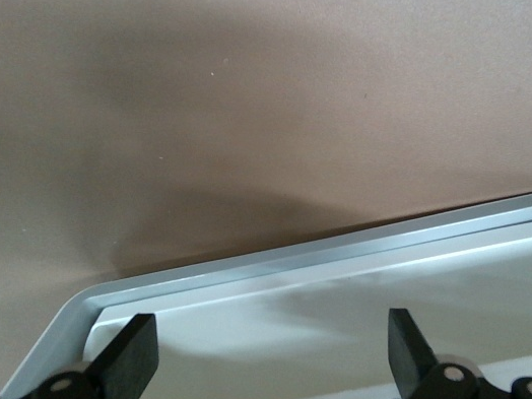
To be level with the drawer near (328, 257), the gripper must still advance 3.8 centimeters.
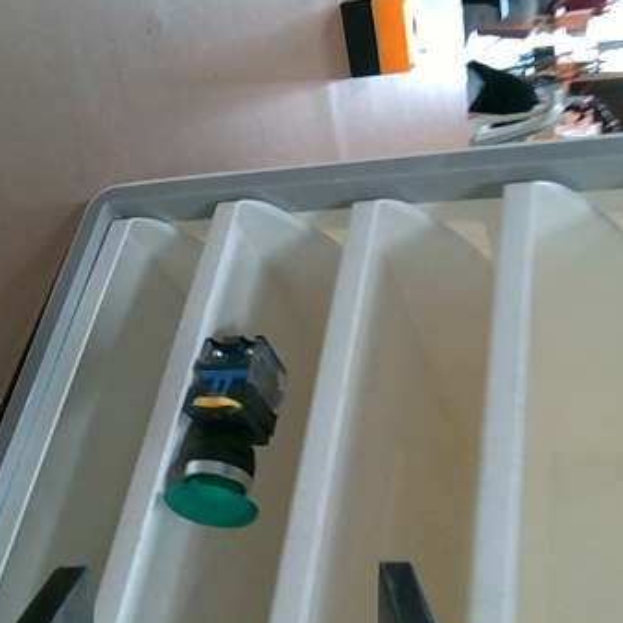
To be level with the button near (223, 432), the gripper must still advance 13.2 centimeters.
